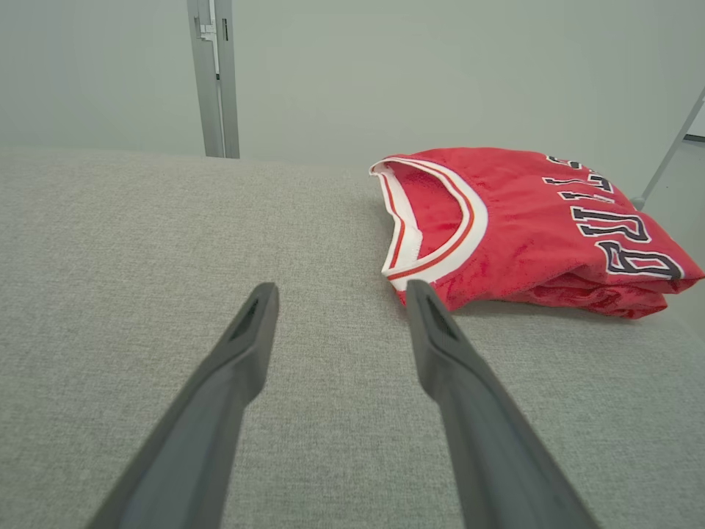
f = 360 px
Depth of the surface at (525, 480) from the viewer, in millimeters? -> Depth: 59 mm.
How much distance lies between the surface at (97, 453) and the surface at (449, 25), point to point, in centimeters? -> My estimate is 78 cm.
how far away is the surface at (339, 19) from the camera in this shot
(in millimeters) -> The depth is 648 mm.
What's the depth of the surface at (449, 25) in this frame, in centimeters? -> Somewhere near 66 cm.
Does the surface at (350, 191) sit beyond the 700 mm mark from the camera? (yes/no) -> no
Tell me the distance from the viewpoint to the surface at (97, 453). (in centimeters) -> Depth: 16 cm.
